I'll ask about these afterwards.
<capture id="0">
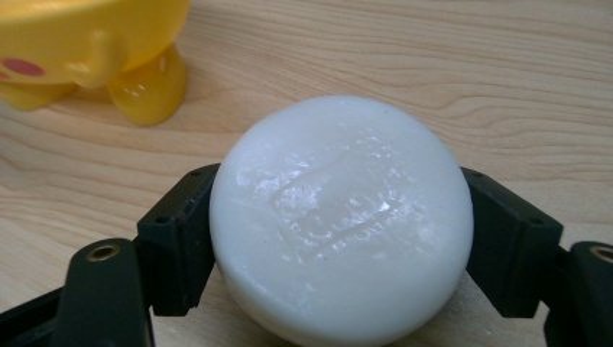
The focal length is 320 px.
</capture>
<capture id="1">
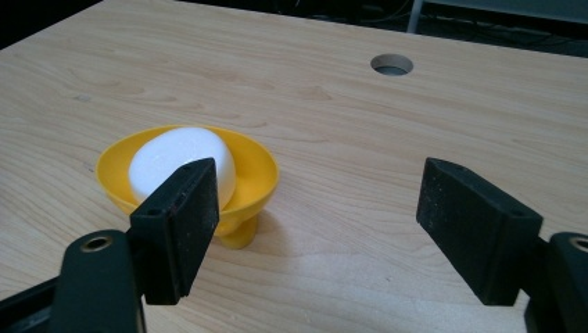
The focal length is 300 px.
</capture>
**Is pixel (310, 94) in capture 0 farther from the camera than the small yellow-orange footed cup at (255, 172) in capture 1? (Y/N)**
N

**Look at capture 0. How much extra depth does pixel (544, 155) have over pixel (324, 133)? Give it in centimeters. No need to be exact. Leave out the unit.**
4

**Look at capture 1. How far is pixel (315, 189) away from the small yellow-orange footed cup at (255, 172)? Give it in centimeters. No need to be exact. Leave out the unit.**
6

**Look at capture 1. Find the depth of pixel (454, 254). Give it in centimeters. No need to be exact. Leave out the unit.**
8

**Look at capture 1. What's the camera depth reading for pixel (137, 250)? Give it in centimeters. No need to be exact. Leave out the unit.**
7

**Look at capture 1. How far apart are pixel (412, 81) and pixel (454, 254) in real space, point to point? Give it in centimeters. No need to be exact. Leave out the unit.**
29

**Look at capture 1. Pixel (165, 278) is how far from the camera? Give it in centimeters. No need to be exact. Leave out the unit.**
7

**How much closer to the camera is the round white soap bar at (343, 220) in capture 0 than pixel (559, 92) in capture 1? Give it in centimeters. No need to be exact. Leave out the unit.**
24

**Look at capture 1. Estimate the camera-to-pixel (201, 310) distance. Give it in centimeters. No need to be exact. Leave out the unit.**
19

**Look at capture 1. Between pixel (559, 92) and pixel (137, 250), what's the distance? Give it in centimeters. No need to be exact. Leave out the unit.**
41

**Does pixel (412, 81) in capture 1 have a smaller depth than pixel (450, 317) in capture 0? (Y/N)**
N

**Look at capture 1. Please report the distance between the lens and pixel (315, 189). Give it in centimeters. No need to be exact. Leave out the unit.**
25

